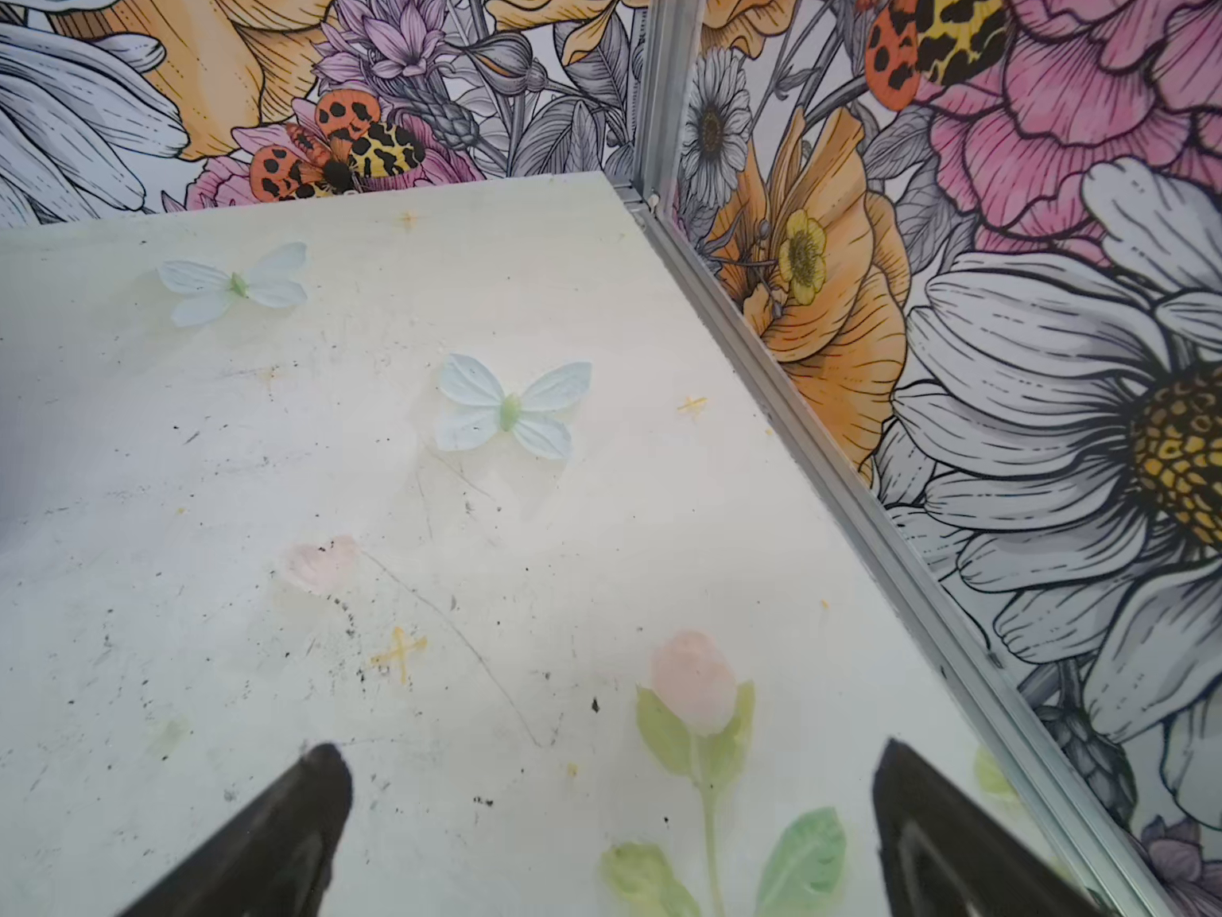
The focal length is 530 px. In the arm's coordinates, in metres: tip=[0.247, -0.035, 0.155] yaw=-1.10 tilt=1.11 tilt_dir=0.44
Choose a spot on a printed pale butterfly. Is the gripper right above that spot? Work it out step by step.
Printed pale butterfly: pixel (492, 411)
Going straight down, the gripper lands at: (574, 844)
Error right in the image ≈ -0.063 m
Error up in the image ≈ 0.227 m
Image right, in the arm's axes = (cos(yaw), sin(yaw)) = (cos(-1.10), sin(-1.10)) = (0.454, -0.891)
Image up, in the arm's axes = (-sin(yaw), cos(yaw)) = (0.891, 0.454)
Move = error right × image right + error up × image up = -0.063 × (0.454, -0.891) + 0.227 × (0.891, 0.454) = (0.174, 0.159) m
New position = tip + move = (0.247, -0.035) + (0.174, 0.159) = (0.421, 0.124) m
Distance to move = √(0.174² + 0.159²) = 0.236 m
Lined up (within 0.02 m)? 0.236 ≥ 0.02, so no
